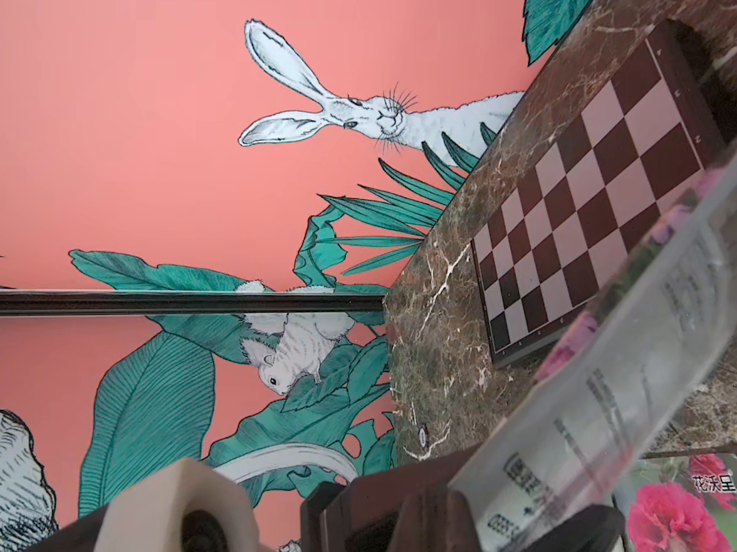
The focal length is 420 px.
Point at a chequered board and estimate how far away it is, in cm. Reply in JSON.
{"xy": [631, 153], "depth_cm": 28.0}
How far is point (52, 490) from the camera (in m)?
0.665
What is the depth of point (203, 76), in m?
0.418
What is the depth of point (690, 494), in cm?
26.7
